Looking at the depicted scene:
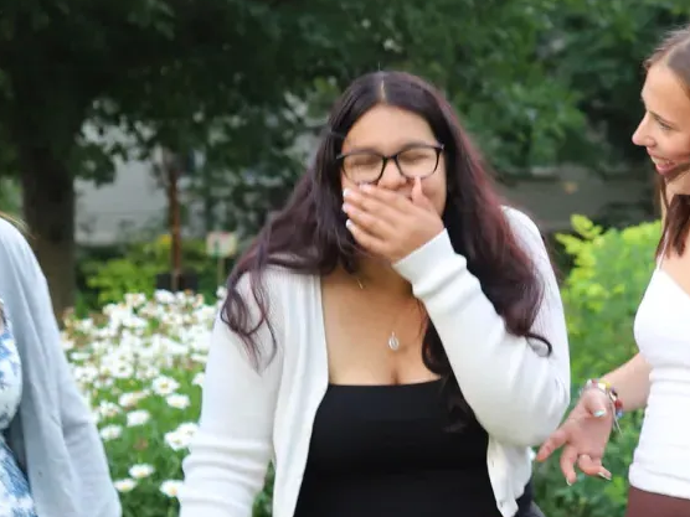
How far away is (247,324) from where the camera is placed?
311cm

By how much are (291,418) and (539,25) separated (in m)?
10.7

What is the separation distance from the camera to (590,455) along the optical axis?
11.4 feet

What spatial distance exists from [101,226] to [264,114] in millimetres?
16490

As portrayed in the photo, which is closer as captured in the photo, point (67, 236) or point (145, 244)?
point (67, 236)

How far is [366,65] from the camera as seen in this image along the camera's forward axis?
1268cm

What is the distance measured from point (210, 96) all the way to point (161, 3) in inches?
46.3

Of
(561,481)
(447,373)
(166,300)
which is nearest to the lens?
(447,373)

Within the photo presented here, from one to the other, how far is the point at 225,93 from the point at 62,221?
5.57 feet

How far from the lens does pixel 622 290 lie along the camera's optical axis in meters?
8.08

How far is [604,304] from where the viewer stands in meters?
8.11

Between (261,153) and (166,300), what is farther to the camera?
(261,153)

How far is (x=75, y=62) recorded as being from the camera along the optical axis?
13.0m

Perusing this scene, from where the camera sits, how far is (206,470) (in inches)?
125

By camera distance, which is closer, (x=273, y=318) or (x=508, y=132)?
(x=273, y=318)

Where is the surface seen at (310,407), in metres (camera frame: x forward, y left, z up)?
(3.07, 0.05, -0.25)

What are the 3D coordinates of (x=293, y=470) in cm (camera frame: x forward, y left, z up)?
(307, 8, -35)

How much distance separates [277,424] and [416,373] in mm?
245

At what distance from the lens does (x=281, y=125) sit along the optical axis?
14.4 meters

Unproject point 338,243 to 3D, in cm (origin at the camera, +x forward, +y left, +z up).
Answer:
(314, 1, 3)

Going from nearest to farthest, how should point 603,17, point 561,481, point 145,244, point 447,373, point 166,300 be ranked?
point 447,373, point 561,481, point 166,300, point 603,17, point 145,244

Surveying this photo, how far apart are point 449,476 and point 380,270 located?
38cm

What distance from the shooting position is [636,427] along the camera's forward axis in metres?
7.28
